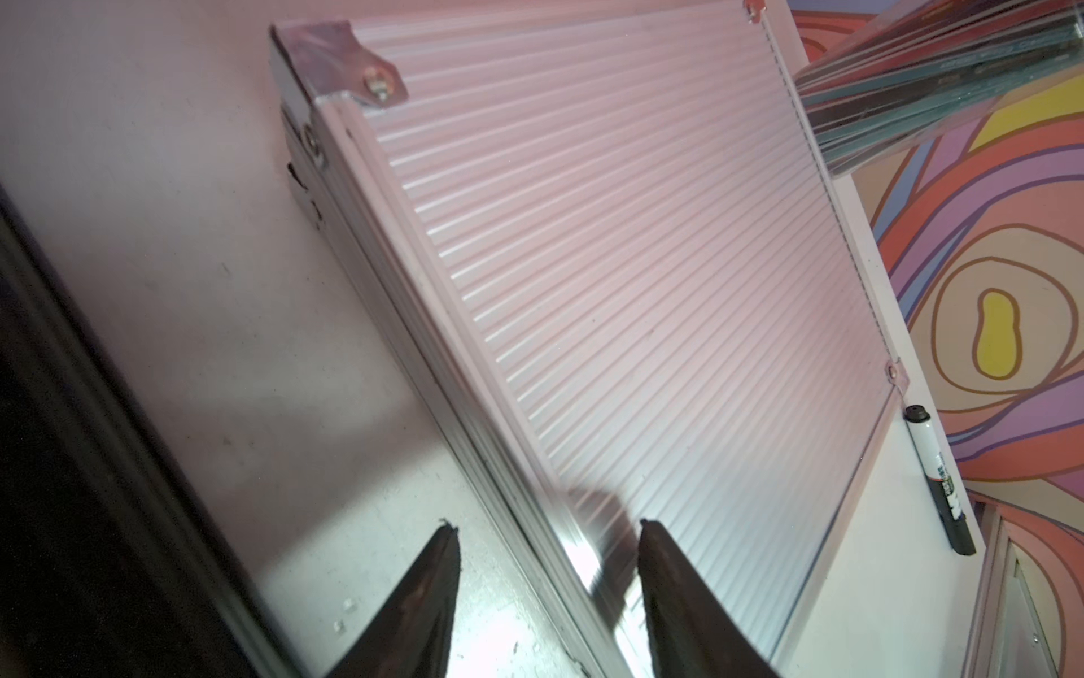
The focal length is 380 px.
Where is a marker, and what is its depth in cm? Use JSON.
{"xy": [943, 488], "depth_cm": 34.0}
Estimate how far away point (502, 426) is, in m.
0.082
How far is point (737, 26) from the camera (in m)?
0.174
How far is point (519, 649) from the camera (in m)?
0.141
